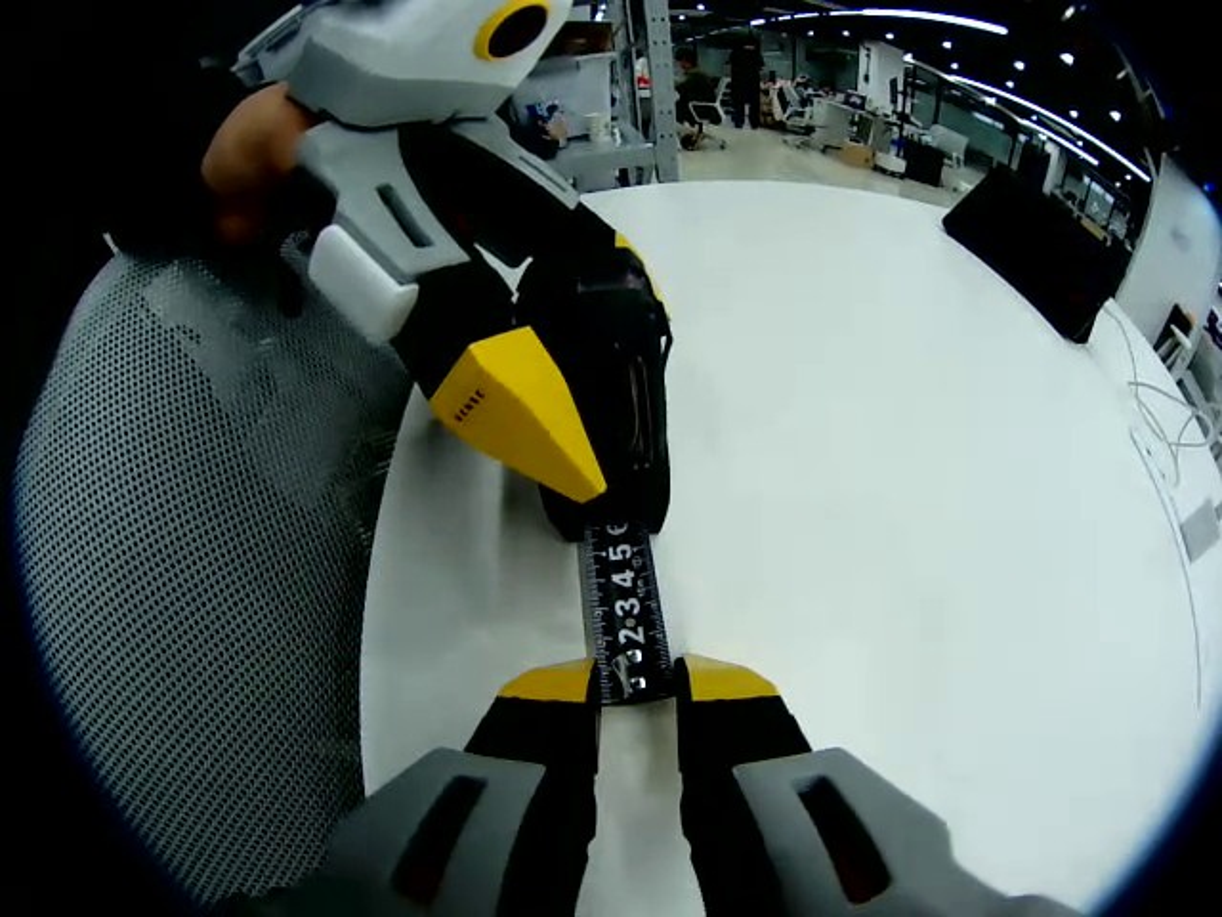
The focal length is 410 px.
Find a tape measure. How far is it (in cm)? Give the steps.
Pixel: (625, 629)
Edge pixels: (587, 619), (658, 607)
Span in pixels = sqrt((658 - 587)**2 + (619 - 607)**2) = 72 px
Actual span ~ 2.3 cm
Distance = focal length * actual span / span in pixels = 410 * 2.3 / 72 = 13.1 cm
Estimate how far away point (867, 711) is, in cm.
10.5
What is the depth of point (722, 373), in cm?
19.8
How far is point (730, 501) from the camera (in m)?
0.158
